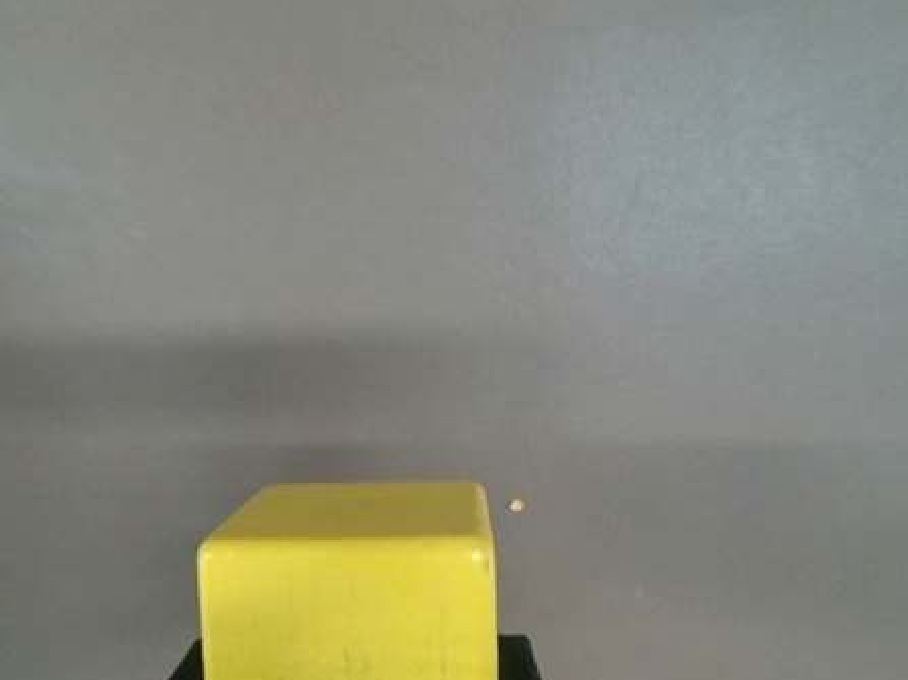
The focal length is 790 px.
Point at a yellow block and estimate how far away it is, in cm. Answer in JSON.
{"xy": [347, 593], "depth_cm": 12.3}
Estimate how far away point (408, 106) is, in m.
0.266
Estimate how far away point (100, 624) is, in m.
0.306
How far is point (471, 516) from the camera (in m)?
0.137
